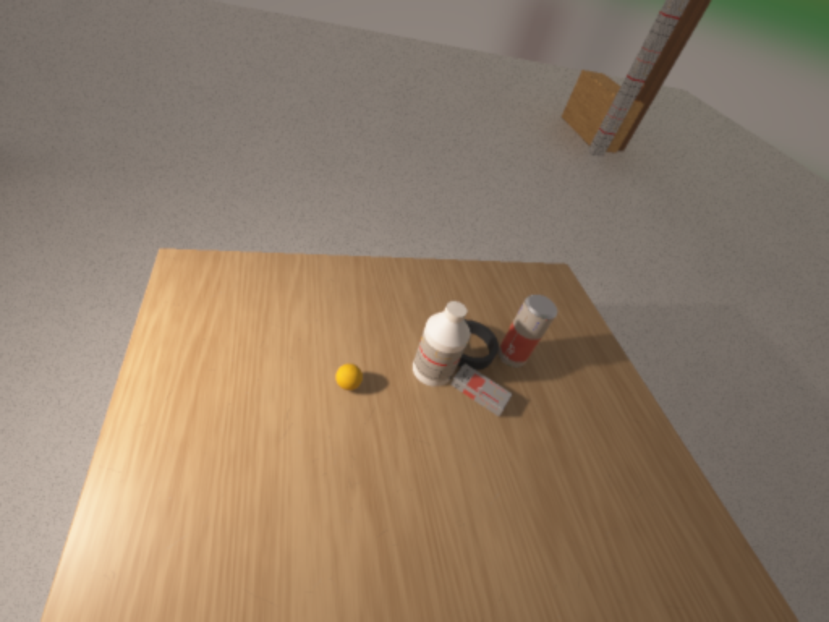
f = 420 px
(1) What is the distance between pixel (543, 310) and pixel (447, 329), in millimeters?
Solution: 162 mm
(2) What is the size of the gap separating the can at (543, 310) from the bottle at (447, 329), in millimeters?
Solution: 94 mm
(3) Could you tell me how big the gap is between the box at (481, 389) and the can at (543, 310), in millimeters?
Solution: 63 mm
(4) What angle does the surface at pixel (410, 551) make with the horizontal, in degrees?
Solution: 0 deg
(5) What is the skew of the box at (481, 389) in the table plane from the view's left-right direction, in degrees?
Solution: 33 deg
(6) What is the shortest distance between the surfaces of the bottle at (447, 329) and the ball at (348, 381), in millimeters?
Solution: 89 mm
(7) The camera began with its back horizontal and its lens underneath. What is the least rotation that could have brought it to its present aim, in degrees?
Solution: 45 deg
